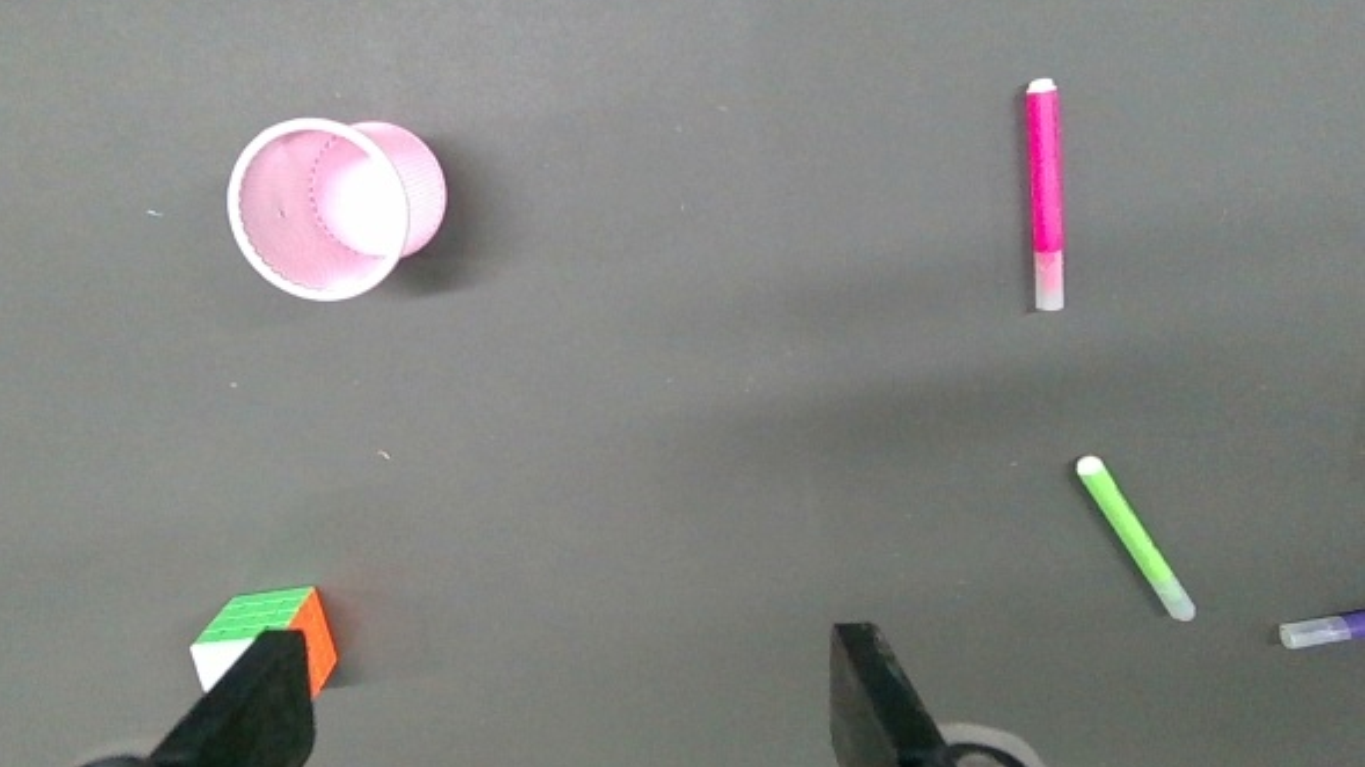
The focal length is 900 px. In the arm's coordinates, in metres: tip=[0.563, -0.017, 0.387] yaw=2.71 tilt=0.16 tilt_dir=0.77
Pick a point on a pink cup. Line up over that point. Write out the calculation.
Pink cup: pixel (332, 198)
Where the gripper would land: (650, 298)
Offset right in the image ≈ -0.179 m
Offset up in the image ≈ 0.065 m
Image right, in the arm's axes = (cos(yaw), sin(yaw)) = (cos(2.71), sin(2.71)) = (-0.908, 0.418)
Image up, in the arm's axes = (-sin(yaw), cos(yaw)) = (-0.418, -0.908)
Move = offset right × image right + offset up × image up = -0.179 × (-0.908, 0.418) + 0.065 × (-0.418, -0.908) = (0.135, -0.134) m
New position = tip + move = (0.563, -0.017) + (0.135, -0.134) = (0.698, -0.151) m
Distance to move = √(0.135² + (-0.134)²) = 0.190 m
Lined up before the move (within 0.02 m)? 0.190 ≥ 0.02, so no
